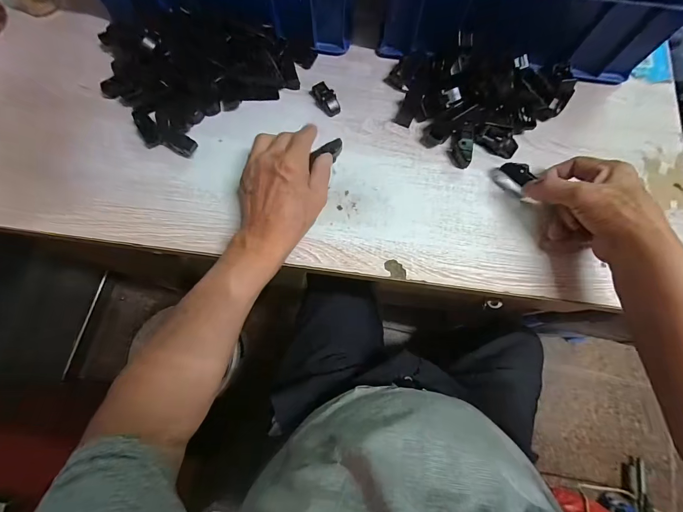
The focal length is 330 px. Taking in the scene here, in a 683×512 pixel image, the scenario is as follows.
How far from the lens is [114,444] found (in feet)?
0.823

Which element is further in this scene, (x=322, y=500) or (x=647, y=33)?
(x=647, y=33)

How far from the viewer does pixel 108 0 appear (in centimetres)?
40.5

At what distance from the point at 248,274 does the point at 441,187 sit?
24.6cm

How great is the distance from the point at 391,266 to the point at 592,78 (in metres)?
0.362

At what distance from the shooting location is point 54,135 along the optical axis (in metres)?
0.421

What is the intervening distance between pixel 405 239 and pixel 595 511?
871mm

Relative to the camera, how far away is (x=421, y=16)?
0.411 metres

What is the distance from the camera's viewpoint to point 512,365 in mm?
573

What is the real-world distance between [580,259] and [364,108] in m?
0.314

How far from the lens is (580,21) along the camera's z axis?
374 mm

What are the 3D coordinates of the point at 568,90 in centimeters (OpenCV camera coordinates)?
(27.7, -20.2, 40.3)

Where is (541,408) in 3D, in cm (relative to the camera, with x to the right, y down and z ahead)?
(63.1, 48.3, 104.7)

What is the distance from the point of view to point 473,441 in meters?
0.312

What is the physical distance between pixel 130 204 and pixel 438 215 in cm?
36.5

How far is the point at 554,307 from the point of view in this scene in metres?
0.547

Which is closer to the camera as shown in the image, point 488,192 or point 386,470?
point 386,470

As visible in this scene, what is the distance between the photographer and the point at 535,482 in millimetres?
304

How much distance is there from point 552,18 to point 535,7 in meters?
0.025

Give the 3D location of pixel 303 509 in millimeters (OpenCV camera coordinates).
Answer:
(-28, 185, 241)

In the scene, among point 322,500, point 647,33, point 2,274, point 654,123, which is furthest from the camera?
point 2,274

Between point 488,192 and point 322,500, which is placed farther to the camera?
point 488,192

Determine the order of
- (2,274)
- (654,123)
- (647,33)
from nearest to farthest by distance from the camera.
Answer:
(647,33), (654,123), (2,274)
